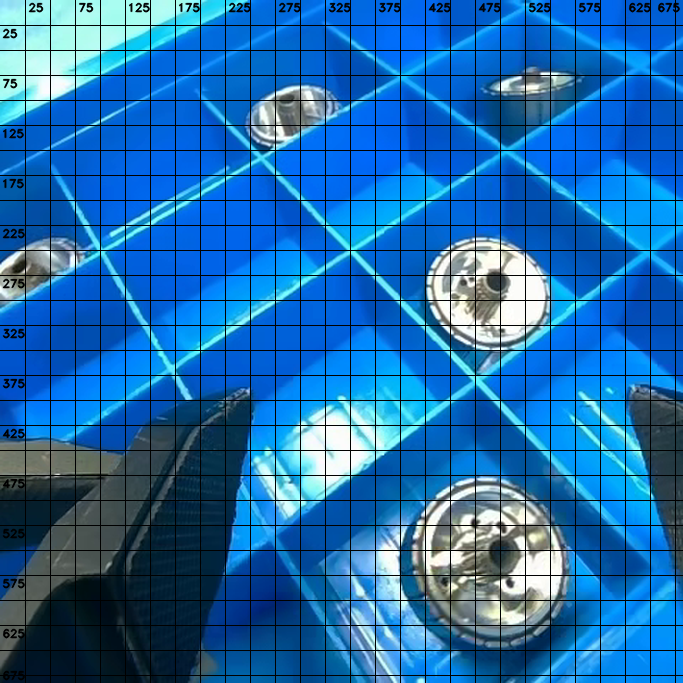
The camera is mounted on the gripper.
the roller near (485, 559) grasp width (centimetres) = 3
